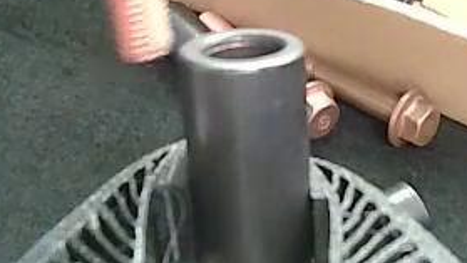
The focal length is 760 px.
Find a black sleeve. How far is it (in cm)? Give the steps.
Position in the image: (245, 139)
Opposite edges: (188, 162), (310, 151)
Span in the image = sqrt((310 - 188)^2 + (162 - 151)^2) = 122 px
Actual span ≈ 1.9 cm
Distance = focal length * actual span / span in the image = 760 * 1.9 / 122 = 11.8 cm
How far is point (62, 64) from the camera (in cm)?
31.1
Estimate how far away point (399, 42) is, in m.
0.253
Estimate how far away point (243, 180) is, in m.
0.112
